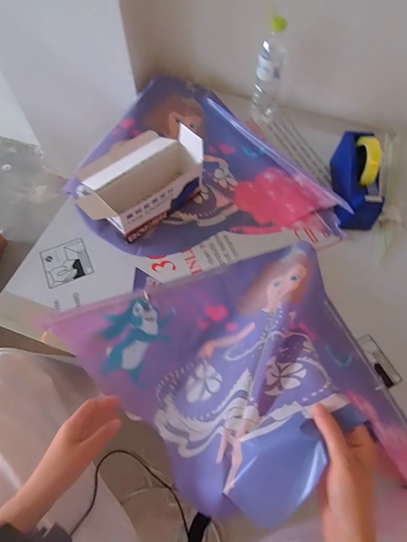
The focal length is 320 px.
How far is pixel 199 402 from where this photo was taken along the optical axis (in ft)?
1.707

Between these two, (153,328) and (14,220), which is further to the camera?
(14,220)

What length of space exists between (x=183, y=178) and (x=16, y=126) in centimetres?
160.2

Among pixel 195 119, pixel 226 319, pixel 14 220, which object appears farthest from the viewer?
pixel 14 220

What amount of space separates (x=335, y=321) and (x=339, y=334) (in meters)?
0.026

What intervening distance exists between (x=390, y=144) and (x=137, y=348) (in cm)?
79.6

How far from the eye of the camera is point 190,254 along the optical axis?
2.203 feet

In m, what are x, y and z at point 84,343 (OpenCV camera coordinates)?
(-0.218, 0.133, 0.584)

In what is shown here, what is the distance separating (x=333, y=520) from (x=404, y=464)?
0.773 feet

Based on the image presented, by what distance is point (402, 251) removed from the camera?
2.189ft

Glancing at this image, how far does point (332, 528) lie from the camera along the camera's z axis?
0.993ft

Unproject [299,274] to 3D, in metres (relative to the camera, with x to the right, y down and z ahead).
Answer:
(0.175, 0.007, 0.580)

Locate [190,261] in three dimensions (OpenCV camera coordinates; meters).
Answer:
(-0.027, -0.020, 0.664)

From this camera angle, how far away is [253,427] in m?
0.377

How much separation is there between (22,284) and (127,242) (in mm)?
223

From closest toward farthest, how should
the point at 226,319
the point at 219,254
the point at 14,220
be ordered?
the point at 226,319, the point at 219,254, the point at 14,220

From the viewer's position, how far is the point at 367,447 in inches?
13.00

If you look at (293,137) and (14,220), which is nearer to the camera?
(293,137)

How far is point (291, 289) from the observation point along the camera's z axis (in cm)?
55.4

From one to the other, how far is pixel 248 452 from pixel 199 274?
0.354 m

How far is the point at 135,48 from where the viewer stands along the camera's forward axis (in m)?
0.816

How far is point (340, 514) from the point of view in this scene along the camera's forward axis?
300 mm

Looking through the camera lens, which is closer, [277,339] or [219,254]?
[277,339]
